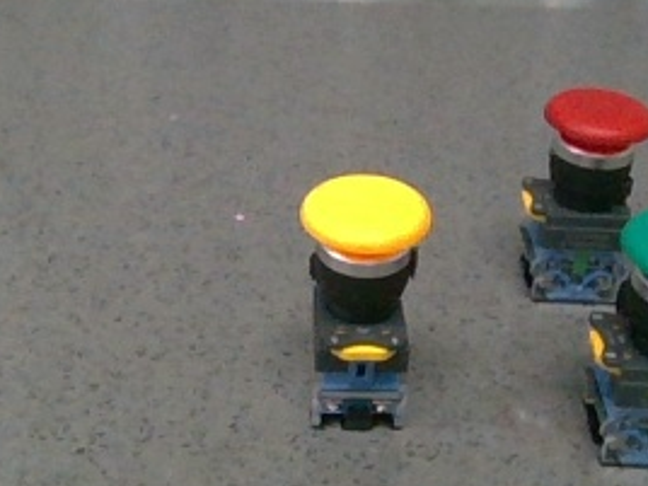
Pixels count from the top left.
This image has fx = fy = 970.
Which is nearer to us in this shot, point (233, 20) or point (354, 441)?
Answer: point (354, 441)
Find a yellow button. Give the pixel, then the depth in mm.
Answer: (361, 221), 288mm
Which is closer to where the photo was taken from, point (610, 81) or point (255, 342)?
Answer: point (255, 342)
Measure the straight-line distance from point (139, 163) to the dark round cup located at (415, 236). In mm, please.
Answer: I can't tell, because I don't see any dark round cup.
